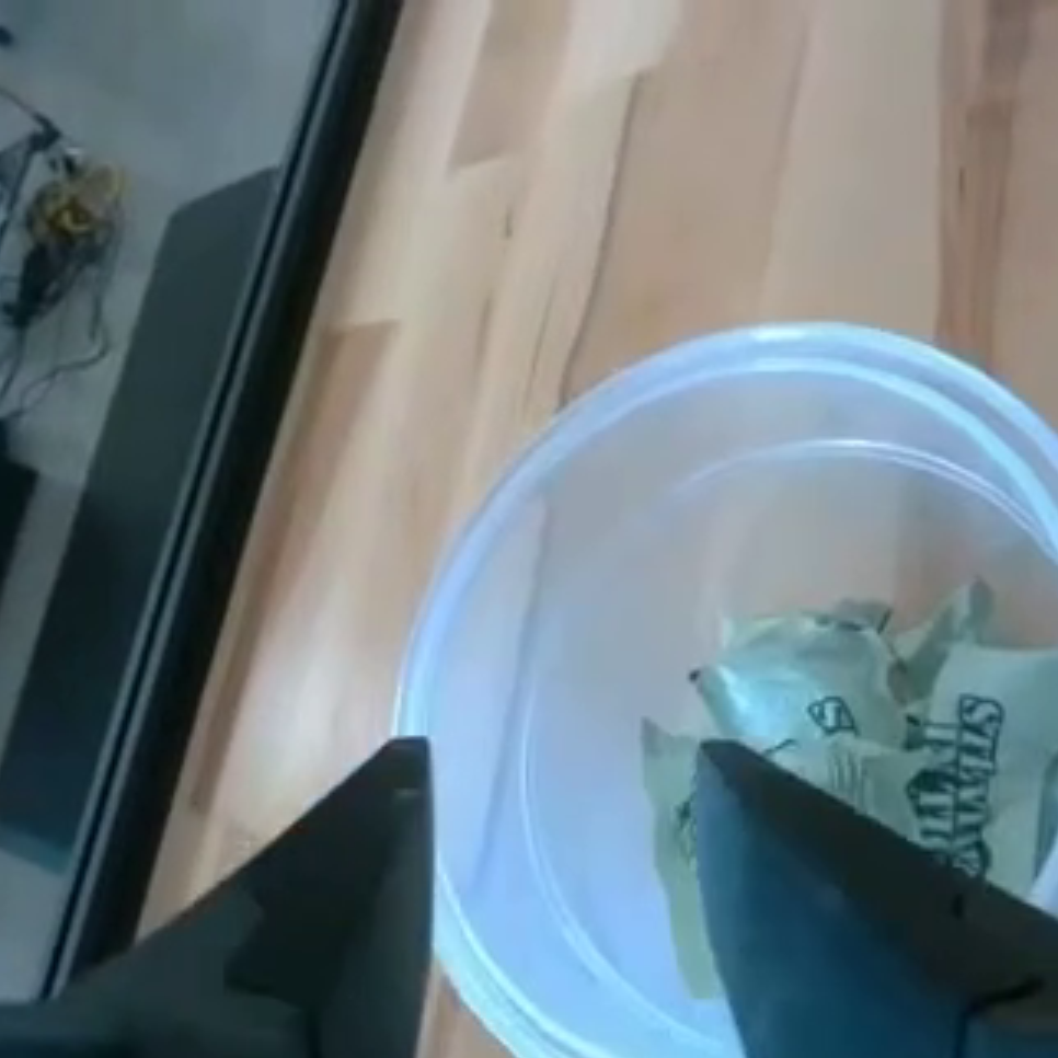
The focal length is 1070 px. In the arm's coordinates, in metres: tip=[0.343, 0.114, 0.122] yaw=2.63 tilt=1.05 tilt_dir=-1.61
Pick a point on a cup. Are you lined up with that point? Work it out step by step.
Cup: at (599, 658)
Where the gripper would land, going straight down: (937, 964)
Offset right in the image ≈ -0.027 m
Offset up in the image ≈ 0.044 m
Image right, in the arm's axes = (cos(yaw), sin(yaw)) = (cos(2.63), sin(2.63)) = (-0.872, 0.490)
Image up, in the arm's axes = (-sin(yaw), cos(yaw)) = (-0.490, -0.872)
Move = offset right · image right + offset up · image up = -0.027 · (-0.872, 0.490) + 0.044 · (-0.490, -0.872) = (0.002, -0.052) m
Target = tip + move = (0.343, 0.114) + (0.002, -0.052) = (0.345, 0.062) m
Distance to move = √(0.002² + (-0.052)²) = 0.052 m
Lined up (within 0.02 m)? 0.052 ≥ 0.02, so no
